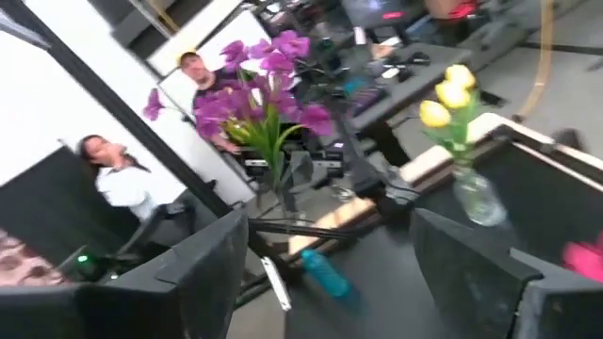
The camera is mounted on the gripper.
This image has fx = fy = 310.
Does the yellow flowers seen at (450,94) sit beyond the 120 cm mark from the camera? Answer yes or no.
no
Tell me which of the person seen at (112,184) and pixel (234,22) sits nearer to the lens. Reply in plain English.
The person seen at (112,184).
distance camera pixel (528,118)
Reply in plain English.
Approximately 204 cm.
